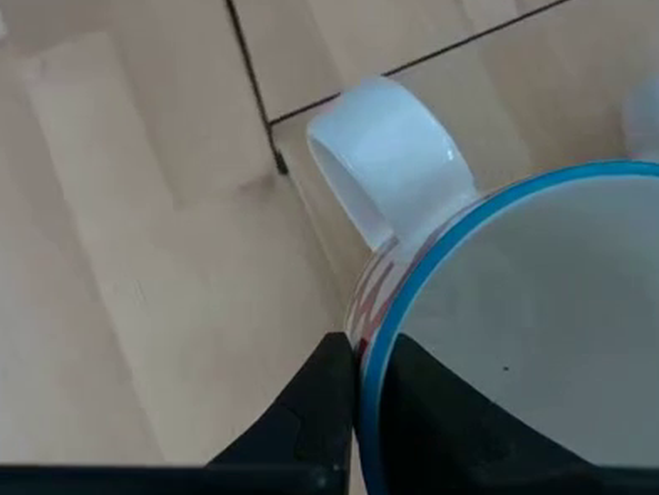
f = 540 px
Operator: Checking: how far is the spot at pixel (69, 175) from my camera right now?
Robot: Maybe 25.7 cm.
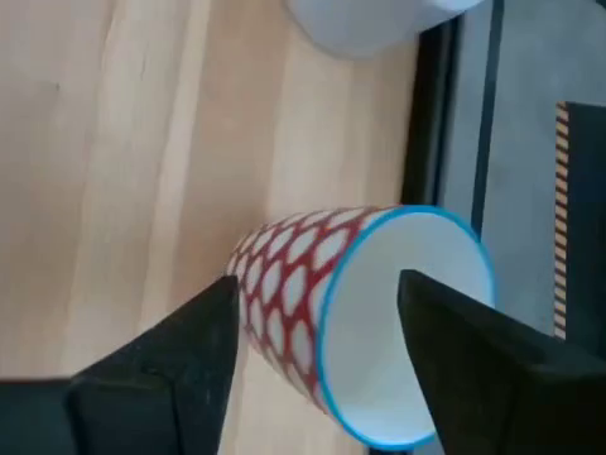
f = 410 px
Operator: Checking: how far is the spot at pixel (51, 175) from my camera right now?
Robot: Maybe 16.9 cm.
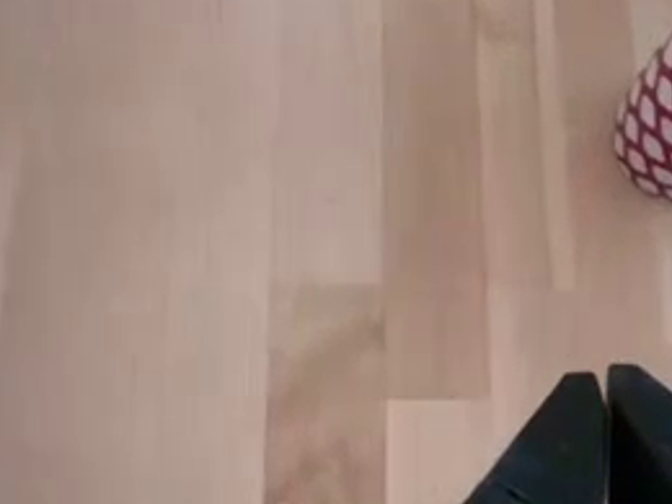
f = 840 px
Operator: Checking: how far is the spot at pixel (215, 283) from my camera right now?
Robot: Maybe 34.1 cm.
